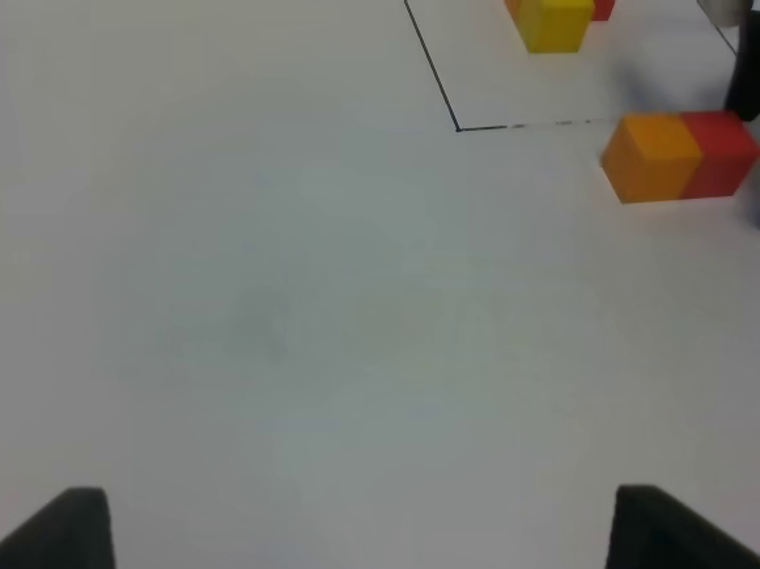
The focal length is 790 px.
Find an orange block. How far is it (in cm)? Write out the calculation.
Position in the image: (650, 160)
Edges: (602, 158), (701, 158)
Apparent size = 701 - 602 = 99 px
Real size: about 6.2 cm
Depth = focal length * real size / apparent size = 790 * 6.2 / 99 = 49.5 cm
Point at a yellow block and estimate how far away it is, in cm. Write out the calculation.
Position in the image: (552, 25)
Edges: (518, 26), (586, 26)
Apparent size = 586 - 518 = 68 px
Real size: about 5.1 cm
Depth = focal length * real size / apparent size = 790 * 5.1 / 68 = 59.2 cm
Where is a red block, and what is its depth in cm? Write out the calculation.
Position in the image: (729, 149)
Edges: (720, 111), (720, 195)
Apparent size = 195 - 111 = 84 px
Real size: about 5.2 cm
Depth = focal length * real size / apparent size = 790 * 5.2 / 84 = 48.9 cm
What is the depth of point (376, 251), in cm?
46.6
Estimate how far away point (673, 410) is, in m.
0.42
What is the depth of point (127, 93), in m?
0.53
